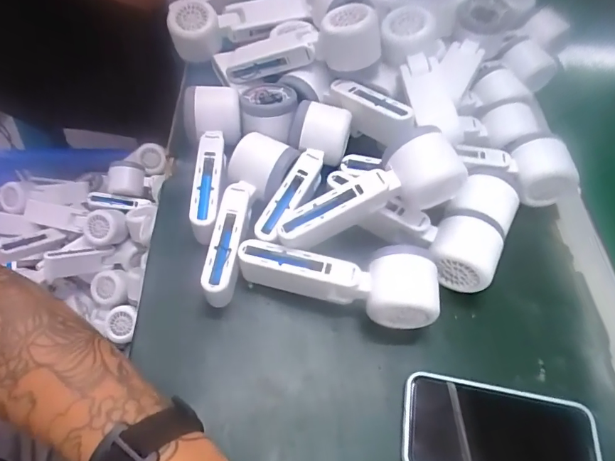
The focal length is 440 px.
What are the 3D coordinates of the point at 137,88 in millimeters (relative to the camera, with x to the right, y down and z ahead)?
(-249, -209, 640)

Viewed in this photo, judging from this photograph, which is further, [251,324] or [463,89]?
[463,89]

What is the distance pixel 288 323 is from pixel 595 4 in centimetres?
83.7

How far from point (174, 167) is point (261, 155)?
10.1cm

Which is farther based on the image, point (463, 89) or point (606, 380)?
point (463, 89)

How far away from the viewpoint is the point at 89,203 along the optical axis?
70.3 cm

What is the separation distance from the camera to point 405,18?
1.466ft

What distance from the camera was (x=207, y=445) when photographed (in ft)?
0.888

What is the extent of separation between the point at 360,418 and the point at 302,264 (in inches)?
4.92

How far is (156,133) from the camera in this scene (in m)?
0.742

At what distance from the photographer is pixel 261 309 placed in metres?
0.378

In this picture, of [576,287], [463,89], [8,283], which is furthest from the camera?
[463,89]

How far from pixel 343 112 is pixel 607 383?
32.5 cm

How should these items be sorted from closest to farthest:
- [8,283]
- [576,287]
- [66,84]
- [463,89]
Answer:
[8,283]
[576,287]
[463,89]
[66,84]

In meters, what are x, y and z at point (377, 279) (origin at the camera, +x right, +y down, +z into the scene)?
(0.057, 0.040, 0.359)

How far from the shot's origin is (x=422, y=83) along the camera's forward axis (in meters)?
0.433

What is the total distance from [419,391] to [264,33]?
15.97 inches

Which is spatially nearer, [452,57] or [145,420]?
[145,420]

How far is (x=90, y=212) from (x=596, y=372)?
67.5 cm

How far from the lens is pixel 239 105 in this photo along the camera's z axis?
44.6cm

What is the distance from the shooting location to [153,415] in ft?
0.872

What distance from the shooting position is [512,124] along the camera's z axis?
0.470 meters

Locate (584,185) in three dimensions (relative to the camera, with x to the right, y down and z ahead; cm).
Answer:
(67.6, -11.2, 108.4)
